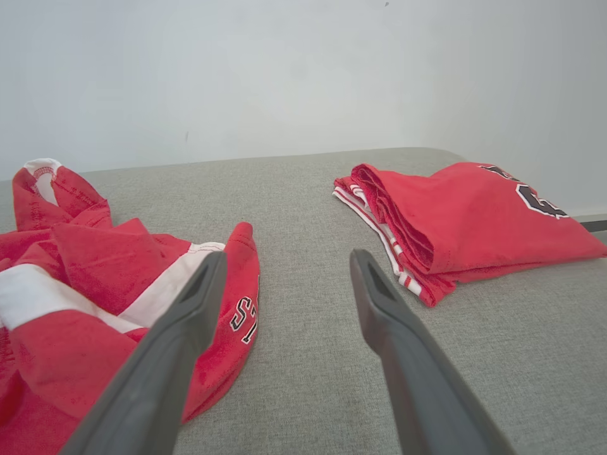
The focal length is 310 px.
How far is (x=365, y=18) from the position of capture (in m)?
0.55

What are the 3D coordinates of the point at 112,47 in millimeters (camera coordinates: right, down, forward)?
(-324, -307, 532)

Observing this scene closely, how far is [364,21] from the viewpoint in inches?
21.87

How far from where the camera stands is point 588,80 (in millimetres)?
636

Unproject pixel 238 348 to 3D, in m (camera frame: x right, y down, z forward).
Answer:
(-0.040, 0.076, 0.187)

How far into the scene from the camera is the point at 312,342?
202mm

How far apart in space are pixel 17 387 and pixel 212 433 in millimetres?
121

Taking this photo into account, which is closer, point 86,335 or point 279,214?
point 86,335

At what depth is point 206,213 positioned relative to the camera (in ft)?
1.06

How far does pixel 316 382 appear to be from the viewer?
18.2 cm

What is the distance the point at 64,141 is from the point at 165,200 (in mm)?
416

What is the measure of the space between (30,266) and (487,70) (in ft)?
2.47

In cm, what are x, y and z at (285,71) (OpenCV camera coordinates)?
(-3.3, -28.4, 58.2)

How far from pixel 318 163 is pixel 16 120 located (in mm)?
582

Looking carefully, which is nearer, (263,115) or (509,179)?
(509,179)

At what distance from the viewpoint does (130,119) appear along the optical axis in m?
0.59

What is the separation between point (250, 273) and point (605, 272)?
1.004 feet

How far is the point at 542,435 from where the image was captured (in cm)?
16.0

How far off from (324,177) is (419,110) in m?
0.36

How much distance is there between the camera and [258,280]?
233 mm

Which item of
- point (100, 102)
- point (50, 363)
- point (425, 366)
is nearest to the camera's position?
point (425, 366)

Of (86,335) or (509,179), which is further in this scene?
(509,179)

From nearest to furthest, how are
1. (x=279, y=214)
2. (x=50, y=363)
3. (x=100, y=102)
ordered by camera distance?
(x=50, y=363)
(x=279, y=214)
(x=100, y=102)
